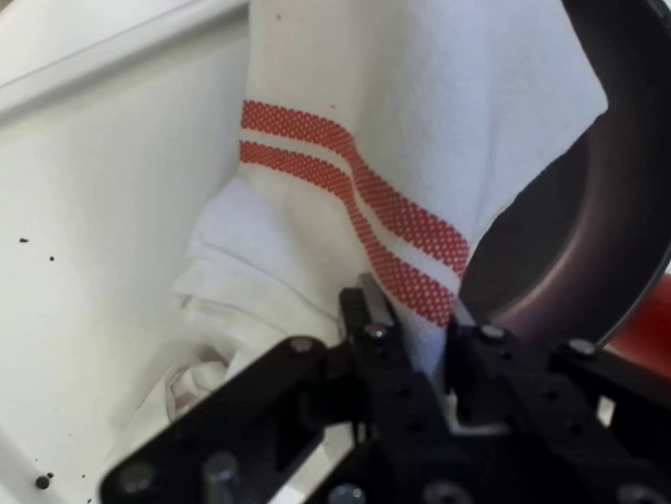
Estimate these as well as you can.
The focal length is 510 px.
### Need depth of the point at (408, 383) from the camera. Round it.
10 cm

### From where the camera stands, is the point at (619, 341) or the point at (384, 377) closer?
the point at (384, 377)

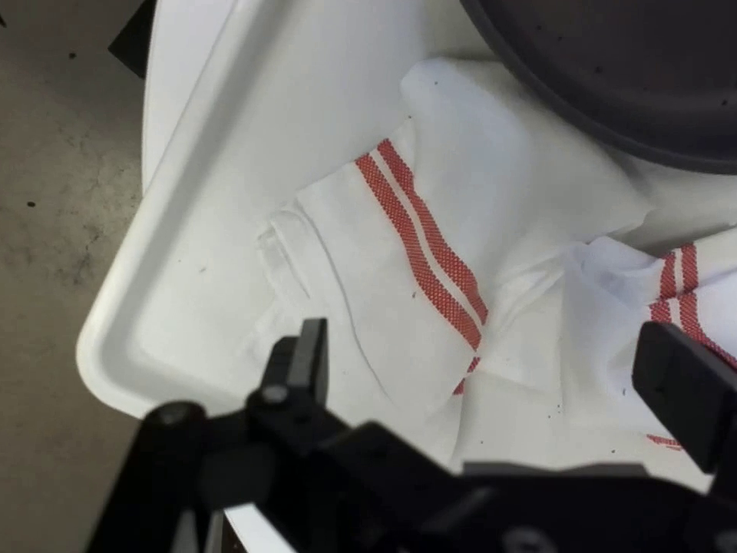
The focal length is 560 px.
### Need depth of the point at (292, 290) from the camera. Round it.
32 cm

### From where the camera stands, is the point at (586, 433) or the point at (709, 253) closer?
the point at (709, 253)

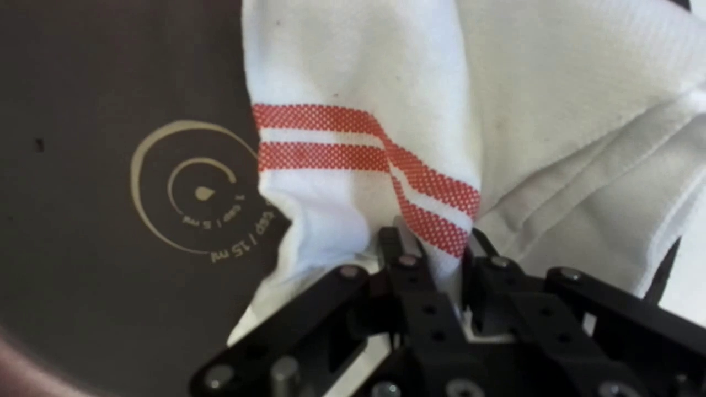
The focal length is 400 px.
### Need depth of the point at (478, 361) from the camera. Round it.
8 cm

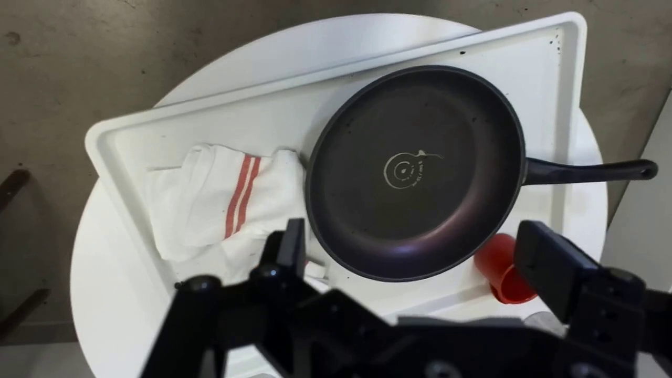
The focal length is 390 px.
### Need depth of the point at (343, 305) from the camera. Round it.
9 cm

